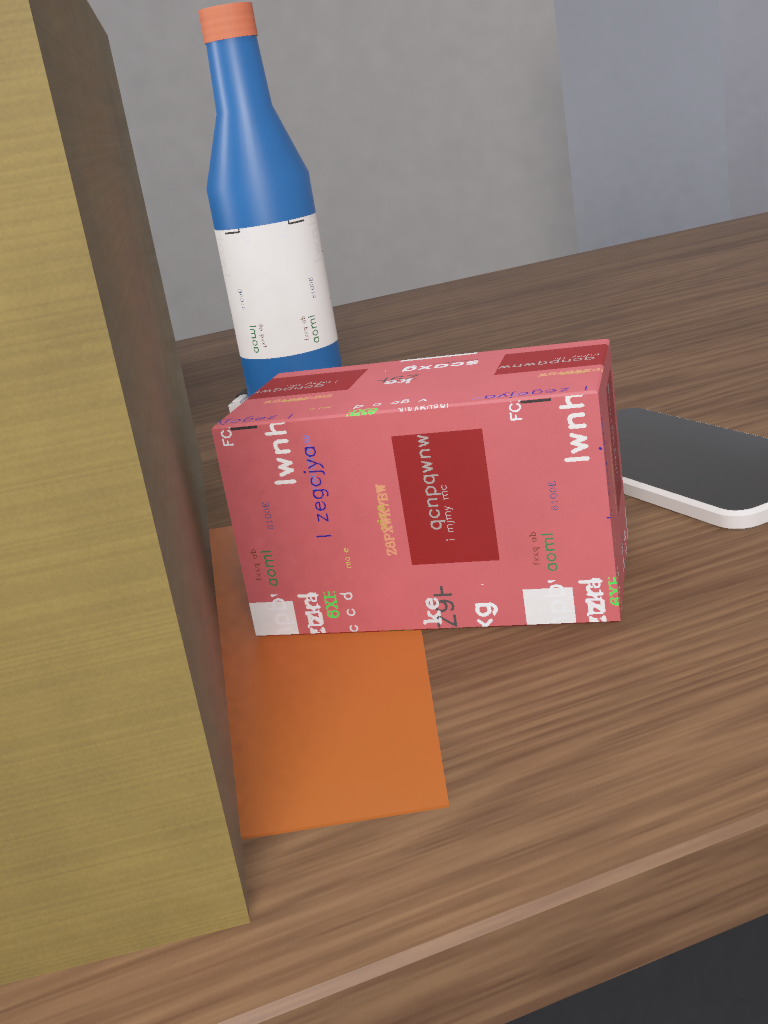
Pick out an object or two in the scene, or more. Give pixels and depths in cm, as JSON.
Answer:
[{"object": "box", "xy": [430, 493], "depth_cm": 36.8}, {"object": "bottle", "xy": [263, 213], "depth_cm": 64.1}]

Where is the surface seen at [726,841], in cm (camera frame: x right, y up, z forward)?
(7.9, -7.6, 26.5)

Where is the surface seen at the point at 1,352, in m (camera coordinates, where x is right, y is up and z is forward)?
(-0.071, 0.030, 0.213)

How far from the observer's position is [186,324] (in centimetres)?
408.1

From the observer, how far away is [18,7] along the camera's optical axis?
197 millimetres

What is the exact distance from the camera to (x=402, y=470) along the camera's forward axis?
36.7cm

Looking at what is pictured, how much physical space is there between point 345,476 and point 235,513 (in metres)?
0.042

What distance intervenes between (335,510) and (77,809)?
0.156 m

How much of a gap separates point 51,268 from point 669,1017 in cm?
131.6

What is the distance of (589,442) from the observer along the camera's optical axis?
35.0 centimetres

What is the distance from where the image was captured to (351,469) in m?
0.371

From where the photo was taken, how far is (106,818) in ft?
0.808

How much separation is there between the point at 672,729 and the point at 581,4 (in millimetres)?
1872

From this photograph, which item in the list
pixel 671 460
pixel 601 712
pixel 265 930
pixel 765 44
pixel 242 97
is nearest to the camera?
pixel 265 930

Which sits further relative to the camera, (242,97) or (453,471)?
(242,97)

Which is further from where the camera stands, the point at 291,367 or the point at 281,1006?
the point at 291,367

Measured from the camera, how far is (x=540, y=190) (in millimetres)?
3367

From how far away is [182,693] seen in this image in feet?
0.790
